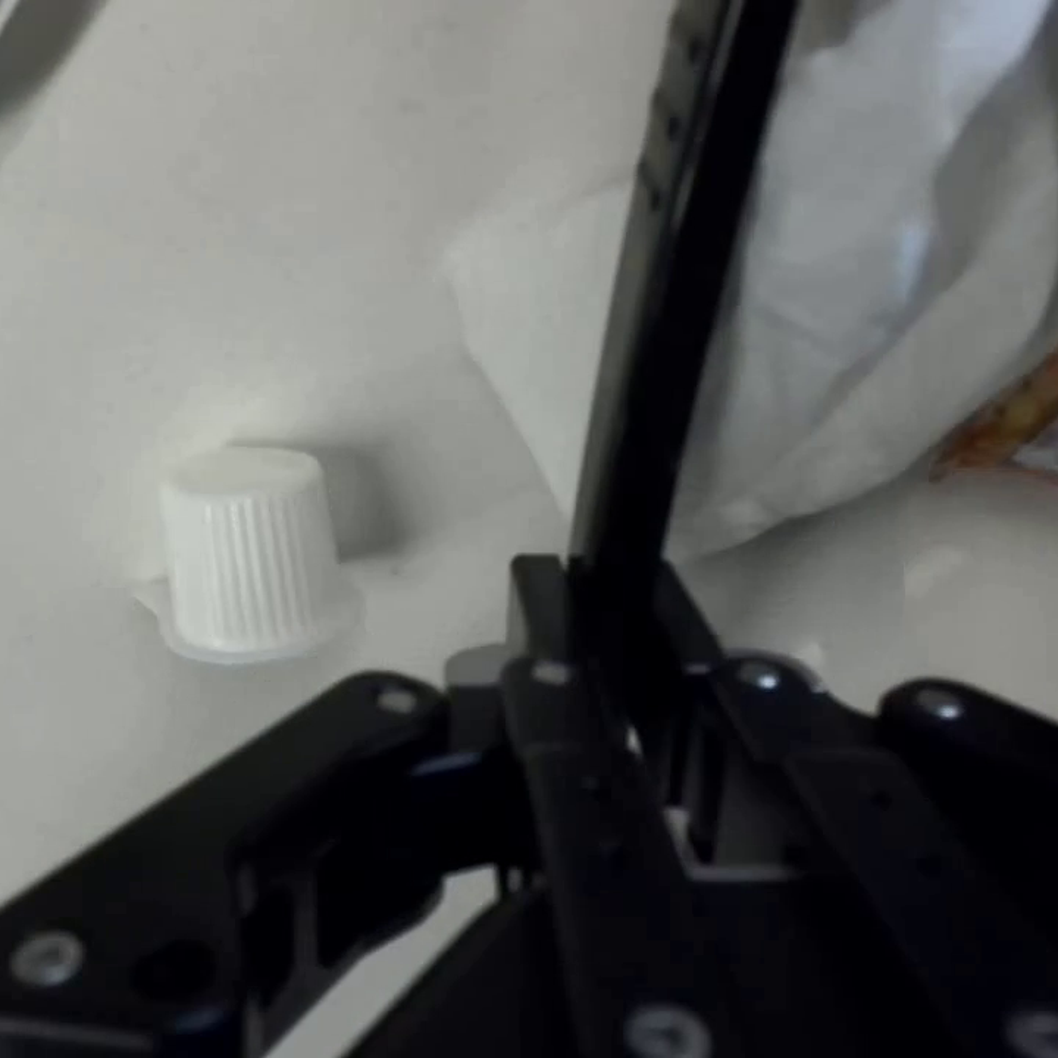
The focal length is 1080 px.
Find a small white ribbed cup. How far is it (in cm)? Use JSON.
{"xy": [266, 600], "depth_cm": 17.6}
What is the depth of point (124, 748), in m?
0.232
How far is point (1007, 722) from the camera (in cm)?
11.7
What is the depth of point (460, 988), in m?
0.083
